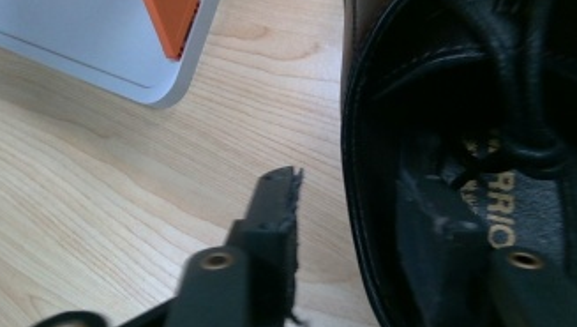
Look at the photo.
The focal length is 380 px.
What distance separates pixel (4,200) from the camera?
11.8 inches.
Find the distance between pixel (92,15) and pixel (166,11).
3.5 inches.
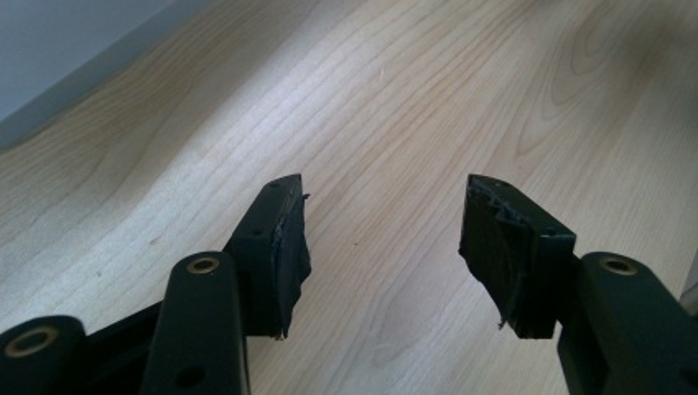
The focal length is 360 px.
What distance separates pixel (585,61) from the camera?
8.7 inches.
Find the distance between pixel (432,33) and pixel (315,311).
5.9 inches.
